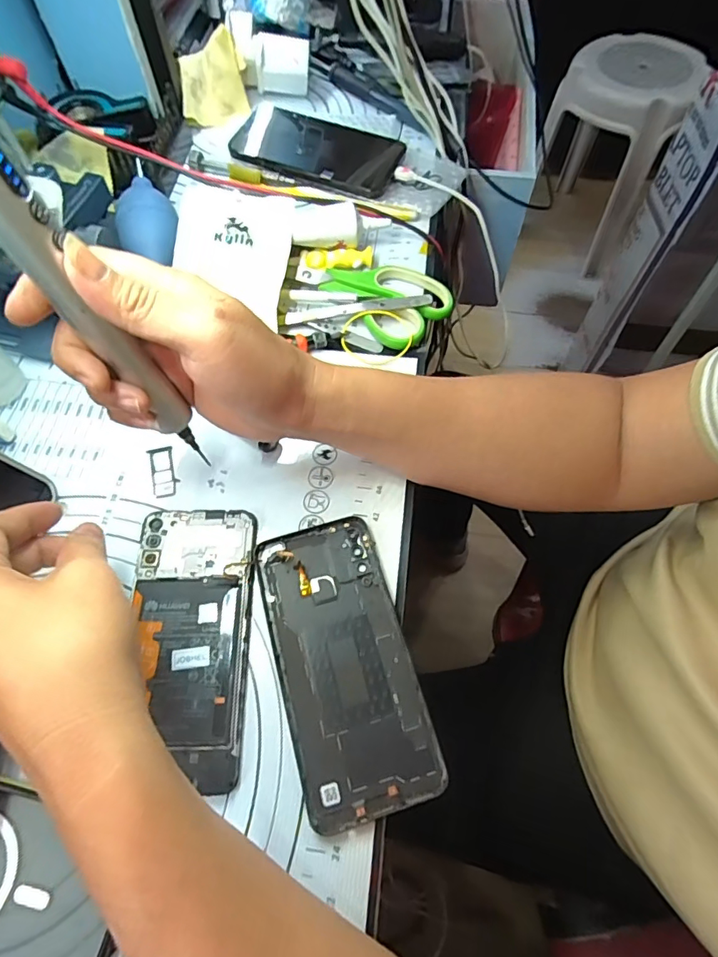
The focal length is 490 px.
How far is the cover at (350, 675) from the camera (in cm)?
28.0
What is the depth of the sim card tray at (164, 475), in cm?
33.1
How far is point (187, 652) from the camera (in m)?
0.277
